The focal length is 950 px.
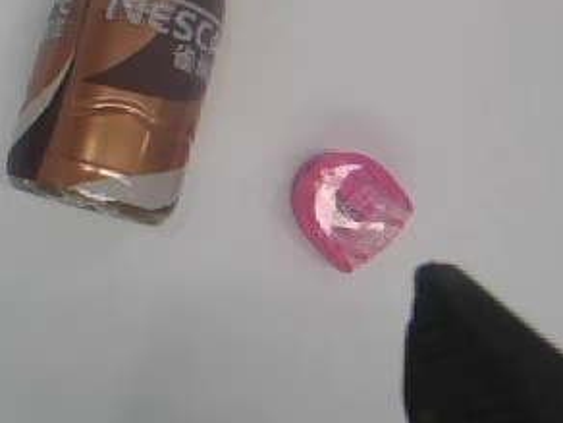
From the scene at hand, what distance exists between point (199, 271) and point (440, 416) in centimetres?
24.2

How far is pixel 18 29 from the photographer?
0.328m

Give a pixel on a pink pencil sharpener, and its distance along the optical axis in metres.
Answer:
(353,209), 0.349 metres

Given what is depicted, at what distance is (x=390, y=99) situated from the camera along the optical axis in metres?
0.366

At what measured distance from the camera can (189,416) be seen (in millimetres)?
353

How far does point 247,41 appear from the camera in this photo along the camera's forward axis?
350 millimetres

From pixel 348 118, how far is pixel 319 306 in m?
0.070

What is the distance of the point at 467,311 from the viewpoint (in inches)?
4.24

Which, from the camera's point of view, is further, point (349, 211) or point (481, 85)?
point (481, 85)

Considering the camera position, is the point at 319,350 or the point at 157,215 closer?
the point at 157,215

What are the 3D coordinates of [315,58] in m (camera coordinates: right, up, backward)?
(0.013, 0.057, -0.358)

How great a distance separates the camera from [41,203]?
33.4cm

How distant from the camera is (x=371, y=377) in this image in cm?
37.0

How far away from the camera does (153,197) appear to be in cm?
29.1

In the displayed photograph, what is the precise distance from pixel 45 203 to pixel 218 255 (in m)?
0.066

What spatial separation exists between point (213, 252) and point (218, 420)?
0.060m

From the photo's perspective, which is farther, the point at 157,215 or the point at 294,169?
the point at 294,169

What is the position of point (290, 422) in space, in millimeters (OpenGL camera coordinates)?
(2, -76, -363)
